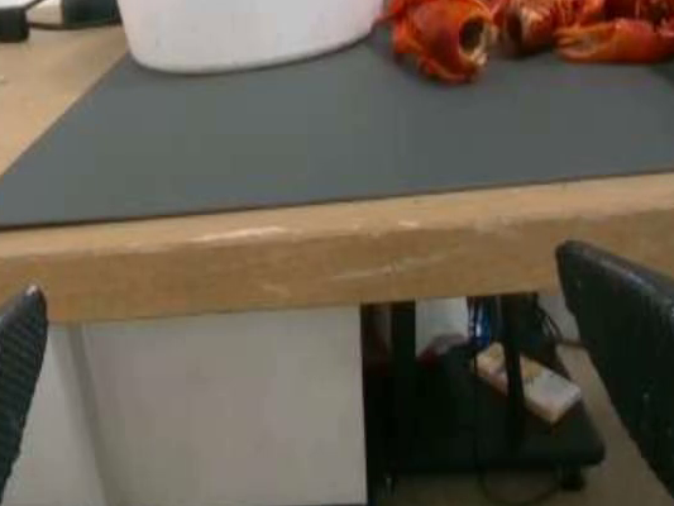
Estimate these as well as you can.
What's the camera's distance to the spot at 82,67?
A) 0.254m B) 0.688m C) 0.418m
C
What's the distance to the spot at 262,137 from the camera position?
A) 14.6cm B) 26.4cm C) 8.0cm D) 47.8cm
B
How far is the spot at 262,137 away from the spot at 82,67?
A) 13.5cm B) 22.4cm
B
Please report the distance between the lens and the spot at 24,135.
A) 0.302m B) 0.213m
A
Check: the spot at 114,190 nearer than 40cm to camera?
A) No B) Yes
B
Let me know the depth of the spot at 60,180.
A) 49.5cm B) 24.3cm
B
